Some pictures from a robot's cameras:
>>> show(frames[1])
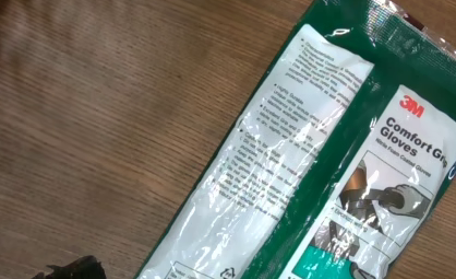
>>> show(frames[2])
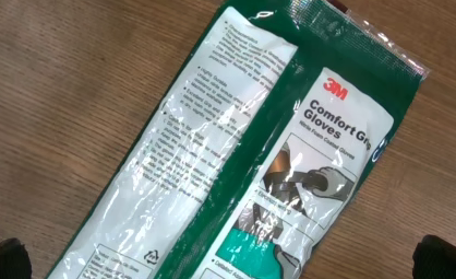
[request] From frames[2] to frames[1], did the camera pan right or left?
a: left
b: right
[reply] a
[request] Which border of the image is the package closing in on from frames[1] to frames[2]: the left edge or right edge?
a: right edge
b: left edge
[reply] b
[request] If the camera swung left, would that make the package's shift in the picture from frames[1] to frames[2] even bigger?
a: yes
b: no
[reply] b
